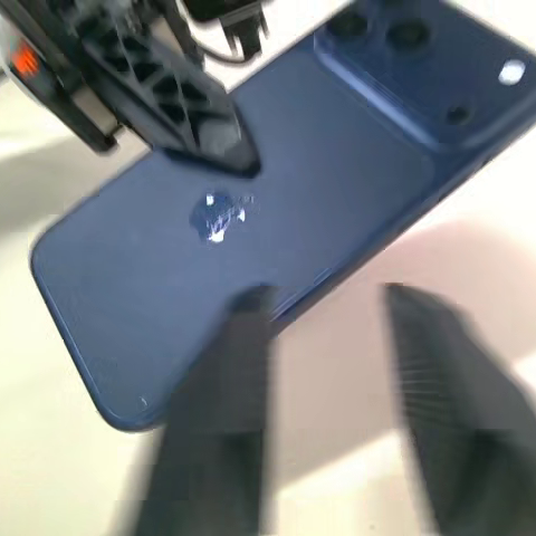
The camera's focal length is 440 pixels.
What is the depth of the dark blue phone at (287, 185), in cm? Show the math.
Actual span ≈ 15.3 cm
Edge pixels: (69, 349), (494, 31)
Span in the image = √((494 - 69)² + (349 - 31)²) = 531 px
Distance from the camera = focal length · actual span / span in the image = 440 · 15.3 / 531 = 12.7 cm
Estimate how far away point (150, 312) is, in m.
0.120
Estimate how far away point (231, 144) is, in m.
0.136
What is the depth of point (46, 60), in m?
0.149
